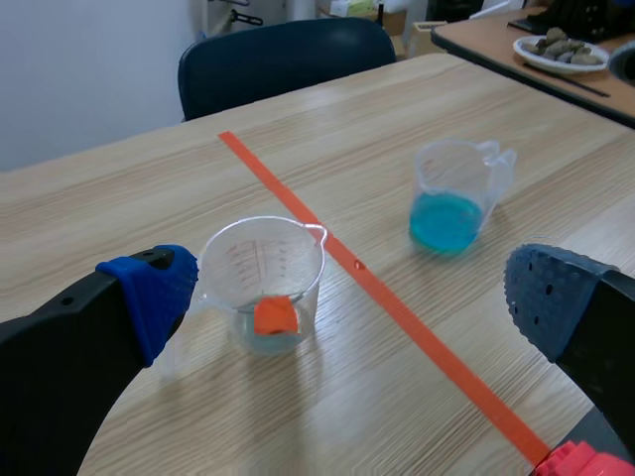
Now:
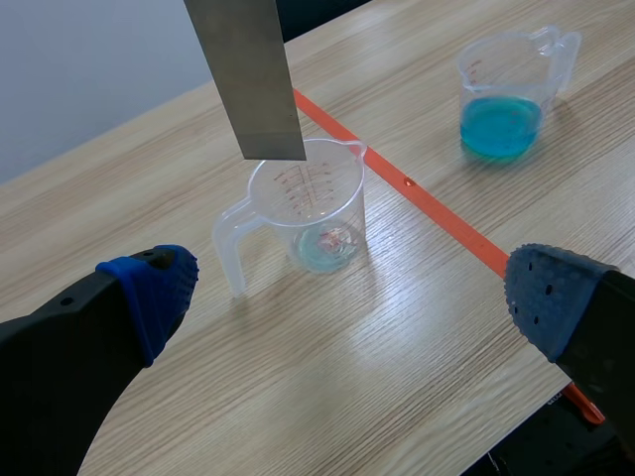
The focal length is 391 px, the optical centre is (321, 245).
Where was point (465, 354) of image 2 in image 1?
[411, 457]
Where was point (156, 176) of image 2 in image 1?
[86, 223]
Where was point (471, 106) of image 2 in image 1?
[422, 199]
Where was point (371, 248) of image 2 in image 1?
[318, 332]
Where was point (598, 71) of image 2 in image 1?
[525, 182]
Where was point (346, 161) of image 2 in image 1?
[304, 242]
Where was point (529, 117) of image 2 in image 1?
[472, 217]
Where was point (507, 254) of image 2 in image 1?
[451, 349]
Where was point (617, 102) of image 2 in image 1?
[541, 212]
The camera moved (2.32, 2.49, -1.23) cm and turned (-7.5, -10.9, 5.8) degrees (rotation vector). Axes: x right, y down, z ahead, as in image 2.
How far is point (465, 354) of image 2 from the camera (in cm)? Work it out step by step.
In image 1: (411, 457)
Lens distortion: small
With the camera's turn undone = (411, 457) rotated by (7.5, 10.9, -5.8) degrees = (505, 393)
Parallax in x = 505 - 465 = 40 px
Pixels from centre = 505 - 321 = 184 px
Depth = (focal length * move right - pixels from centre * move ahead) / parallax = (391 * 2.32 - 184 * (-1.23)) / 40 = (907.12 - (-226.32)) / 40 = 1133.44 / 40 = 28.3 cm
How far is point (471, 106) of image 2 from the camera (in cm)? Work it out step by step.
In image 1: (422, 199)
Lens distortion: small
With the camera's turn undone = (422, 199) rotated by (7.5, 10.9, -5.8) degrees = (502, 126)
Parallax in x = 502 - 471 = 31 px
Pixels from centre = 502 - 321 = 181 px
Depth = (focal length * move right - pixels from centre * move ahead) / parallax = (391 * 2.32 - 181 * (-1.23)) / 31 = (907.12 - (-222.63)) / 31 = 1129.75 / 31 = 36.4 cm
